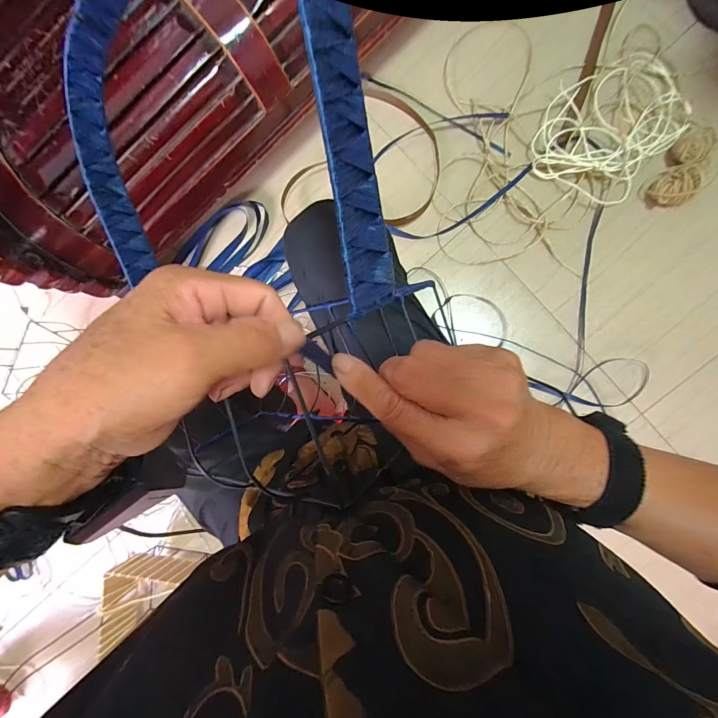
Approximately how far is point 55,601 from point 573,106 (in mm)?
1922

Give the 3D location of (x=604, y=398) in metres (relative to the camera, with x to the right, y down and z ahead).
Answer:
(0.582, 0.094, 0.812)

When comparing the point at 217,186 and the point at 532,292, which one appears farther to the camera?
the point at 532,292

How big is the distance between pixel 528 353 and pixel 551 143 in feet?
1.61

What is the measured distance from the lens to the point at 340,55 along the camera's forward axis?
20.1 centimetres

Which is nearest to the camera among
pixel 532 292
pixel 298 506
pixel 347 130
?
pixel 347 130

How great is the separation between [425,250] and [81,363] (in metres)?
0.82

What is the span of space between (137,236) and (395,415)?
1.516 feet

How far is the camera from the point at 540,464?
204mm

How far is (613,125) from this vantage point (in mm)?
799

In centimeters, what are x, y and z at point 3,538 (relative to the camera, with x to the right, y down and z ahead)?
(-15.0, 7.6, 14.5)

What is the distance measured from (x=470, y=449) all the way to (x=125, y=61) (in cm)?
83.2

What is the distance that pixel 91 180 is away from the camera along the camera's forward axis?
42.7cm

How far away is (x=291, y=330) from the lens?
6.94 inches

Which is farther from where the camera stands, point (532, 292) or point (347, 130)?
point (532, 292)

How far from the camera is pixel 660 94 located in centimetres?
78.1

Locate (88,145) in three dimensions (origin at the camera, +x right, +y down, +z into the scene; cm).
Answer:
(-32.7, -25.8, 41.5)

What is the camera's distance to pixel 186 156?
2.139ft

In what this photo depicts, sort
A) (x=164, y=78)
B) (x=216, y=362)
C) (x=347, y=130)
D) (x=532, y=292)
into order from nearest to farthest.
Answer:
(x=216, y=362) → (x=347, y=130) → (x=164, y=78) → (x=532, y=292)

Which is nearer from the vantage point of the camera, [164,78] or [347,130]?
[347,130]

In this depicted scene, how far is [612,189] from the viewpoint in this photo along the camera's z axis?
2.619ft

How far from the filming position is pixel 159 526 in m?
0.96

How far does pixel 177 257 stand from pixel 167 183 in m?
0.25
